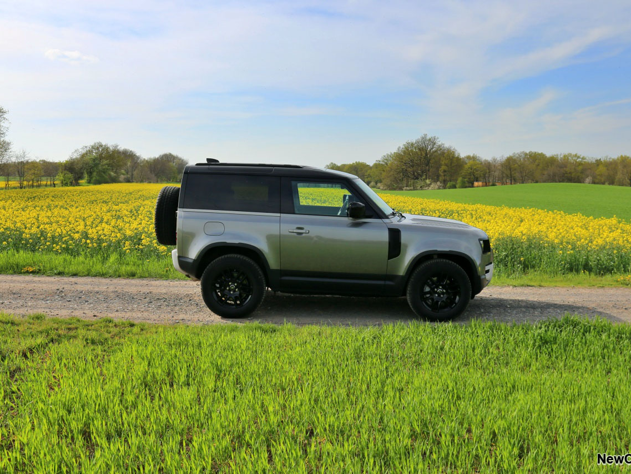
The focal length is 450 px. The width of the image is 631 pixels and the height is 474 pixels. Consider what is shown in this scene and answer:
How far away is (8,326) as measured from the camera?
5849mm

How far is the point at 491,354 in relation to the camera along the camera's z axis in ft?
15.7

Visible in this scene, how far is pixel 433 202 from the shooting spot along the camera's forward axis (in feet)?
88.4

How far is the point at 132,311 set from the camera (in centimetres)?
707

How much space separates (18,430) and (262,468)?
198cm

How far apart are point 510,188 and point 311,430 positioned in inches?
2781

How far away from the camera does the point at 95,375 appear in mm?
4195

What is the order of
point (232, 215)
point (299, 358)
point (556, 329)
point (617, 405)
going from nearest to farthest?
1. point (617, 405)
2. point (299, 358)
3. point (556, 329)
4. point (232, 215)

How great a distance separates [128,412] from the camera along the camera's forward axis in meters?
3.64

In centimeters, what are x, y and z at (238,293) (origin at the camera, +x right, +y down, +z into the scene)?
(-113, 84, 675)

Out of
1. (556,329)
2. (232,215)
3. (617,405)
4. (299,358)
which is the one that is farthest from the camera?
(232,215)

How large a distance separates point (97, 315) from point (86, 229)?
24.6 feet

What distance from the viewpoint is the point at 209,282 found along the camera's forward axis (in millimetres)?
6667

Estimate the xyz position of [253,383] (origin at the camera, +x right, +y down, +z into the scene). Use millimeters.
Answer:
(-544, 1296, 4040)

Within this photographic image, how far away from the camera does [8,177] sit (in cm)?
7123

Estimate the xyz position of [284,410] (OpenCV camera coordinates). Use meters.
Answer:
(-0.24, 1.36, 3.55)

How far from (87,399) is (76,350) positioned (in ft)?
4.37

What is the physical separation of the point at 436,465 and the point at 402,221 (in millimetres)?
4088

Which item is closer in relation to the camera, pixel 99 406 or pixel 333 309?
pixel 99 406

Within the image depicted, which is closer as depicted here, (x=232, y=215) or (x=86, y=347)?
(x=86, y=347)

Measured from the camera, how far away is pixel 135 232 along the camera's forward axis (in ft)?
43.5

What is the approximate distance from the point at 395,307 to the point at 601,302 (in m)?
3.80
